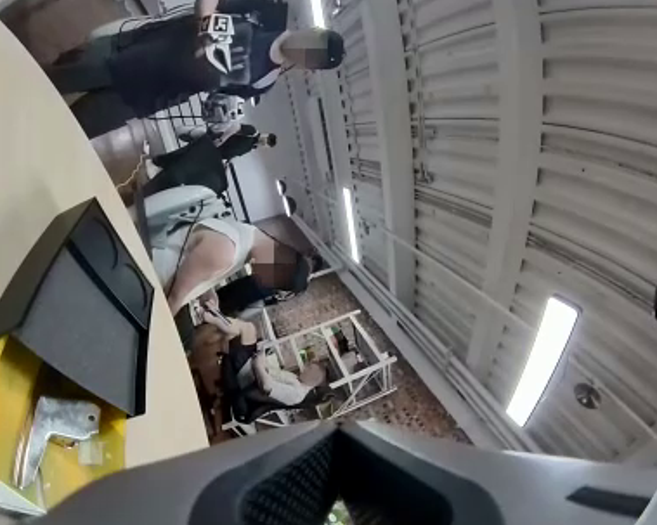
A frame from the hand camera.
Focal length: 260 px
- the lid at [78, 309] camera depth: 0.7 feet
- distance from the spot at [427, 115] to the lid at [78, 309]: 9.6 feet
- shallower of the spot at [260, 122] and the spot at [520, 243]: the spot at [520, 243]
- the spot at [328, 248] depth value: 15.0 feet
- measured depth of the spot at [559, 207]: 4.7 feet
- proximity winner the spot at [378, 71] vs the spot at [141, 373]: the spot at [141, 373]
